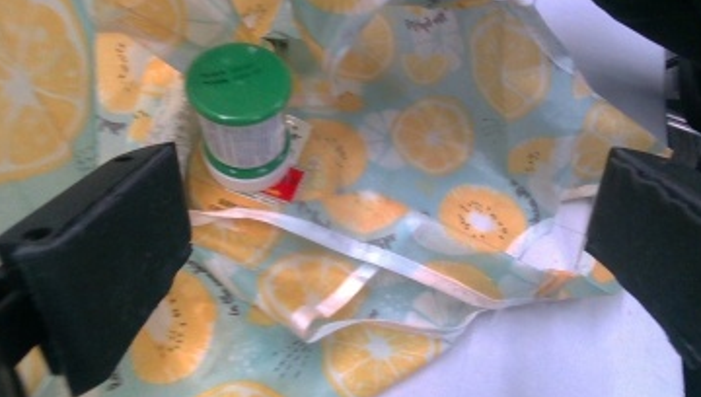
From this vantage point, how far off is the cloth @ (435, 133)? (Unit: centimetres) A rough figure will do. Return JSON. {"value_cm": 25}
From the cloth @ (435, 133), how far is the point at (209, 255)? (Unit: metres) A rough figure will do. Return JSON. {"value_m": 0.14}
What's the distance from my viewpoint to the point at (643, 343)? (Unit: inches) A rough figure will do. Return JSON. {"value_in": 8}
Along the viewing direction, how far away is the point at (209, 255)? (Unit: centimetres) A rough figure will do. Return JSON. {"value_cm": 19}
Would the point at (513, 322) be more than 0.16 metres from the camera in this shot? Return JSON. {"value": true}
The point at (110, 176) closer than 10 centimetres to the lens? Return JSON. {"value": true}
